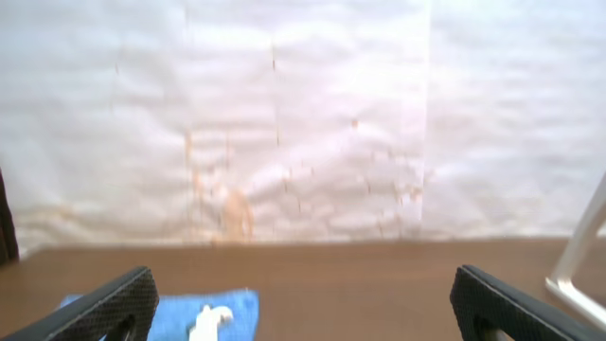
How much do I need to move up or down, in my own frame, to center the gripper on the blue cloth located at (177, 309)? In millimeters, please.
down: 297 millimeters
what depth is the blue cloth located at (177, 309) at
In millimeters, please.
437 millimeters
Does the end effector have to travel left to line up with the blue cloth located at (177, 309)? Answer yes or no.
yes
